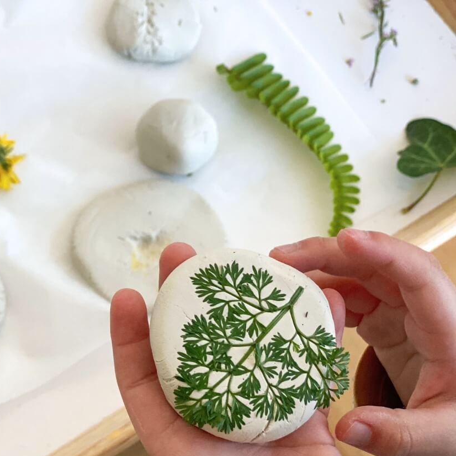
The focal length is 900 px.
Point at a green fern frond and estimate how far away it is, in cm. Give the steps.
Position in the image: (302, 127)
Edges: (248, 59), (358, 203)
Size in pixels = √((358 - 248)² + (203 - 59)²) = 181 px
Actual size ≈ 7.8 cm
Depth = focal length · actual size / size in pixels = 900 · 7.8 / 181 = 38.8 cm
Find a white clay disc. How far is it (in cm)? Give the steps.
Position in the image: (191, 306)
Edges: (179, 266), (307, 418)
Size in pixels = √((307 - 179)² + (418 - 266)²) = 199 px
Actual size ≈ 5.9 cm
Depth = focal length · actual size / size in pixels = 900 · 5.9 / 199 = 26.7 cm
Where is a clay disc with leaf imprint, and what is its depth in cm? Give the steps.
Position in the image: (245, 345)
Edges: (168, 277), (314, 409)
Size in pixels = √((314 - 168)² + (409 - 277)²) = 197 px
Actual size ≈ 5.6 cm
Depth = focal length · actual size / size in pixels = 900 · 5.6 / 197 = 25.6 cm
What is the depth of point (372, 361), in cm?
31.1
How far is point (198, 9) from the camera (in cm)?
40.1
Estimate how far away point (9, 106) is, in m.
0.374
